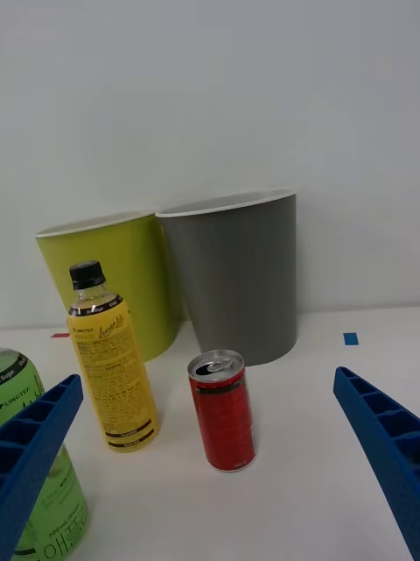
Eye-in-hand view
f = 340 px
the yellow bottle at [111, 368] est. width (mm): 61
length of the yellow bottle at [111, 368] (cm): 20.7
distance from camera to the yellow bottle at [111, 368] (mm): 338
